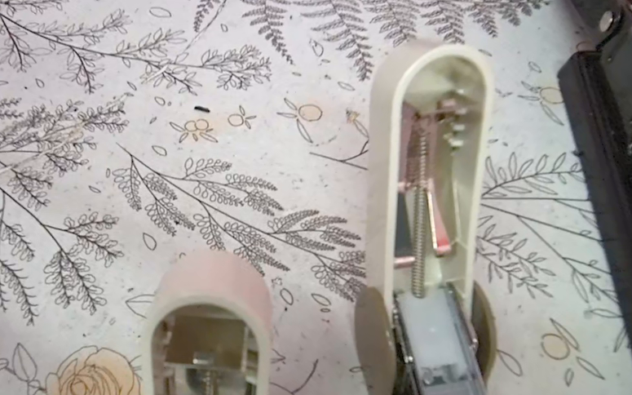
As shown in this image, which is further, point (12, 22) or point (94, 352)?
point (12, 22)

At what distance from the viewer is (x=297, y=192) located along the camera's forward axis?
0.627 feet

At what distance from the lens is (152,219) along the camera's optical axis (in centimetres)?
17.7

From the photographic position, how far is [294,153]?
201 mm

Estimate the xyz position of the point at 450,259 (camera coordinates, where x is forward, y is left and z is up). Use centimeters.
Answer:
(14.4, -3.1, -1.5)

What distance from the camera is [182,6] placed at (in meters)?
0.244

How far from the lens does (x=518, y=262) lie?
184 millimetres

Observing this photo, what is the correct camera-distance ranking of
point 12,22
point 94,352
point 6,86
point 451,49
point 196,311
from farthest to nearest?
1. point 12,22
2. point 6,86
3. point 94,352
4. point 451,49
5. point 196,311

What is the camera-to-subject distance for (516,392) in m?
0.158

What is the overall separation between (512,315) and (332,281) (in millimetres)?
52

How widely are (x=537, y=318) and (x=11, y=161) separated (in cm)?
17.9

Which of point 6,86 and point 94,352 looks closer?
point 94,352

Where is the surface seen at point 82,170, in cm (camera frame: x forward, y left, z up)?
(18.6, 8.4, 0.9)

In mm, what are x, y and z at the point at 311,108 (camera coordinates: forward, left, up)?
(215, 4, 30)

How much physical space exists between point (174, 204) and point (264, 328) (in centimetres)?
10.4

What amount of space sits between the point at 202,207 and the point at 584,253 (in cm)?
12.0

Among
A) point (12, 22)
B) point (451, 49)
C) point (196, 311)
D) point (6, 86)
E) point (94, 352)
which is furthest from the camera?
point (12, 22)

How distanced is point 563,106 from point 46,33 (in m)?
0.204

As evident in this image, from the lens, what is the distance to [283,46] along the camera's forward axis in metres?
0.234

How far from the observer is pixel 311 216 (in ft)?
0.609

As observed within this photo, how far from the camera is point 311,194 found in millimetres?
191

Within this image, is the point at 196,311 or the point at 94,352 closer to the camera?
the point at 196,311

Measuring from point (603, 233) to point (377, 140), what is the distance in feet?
0.314
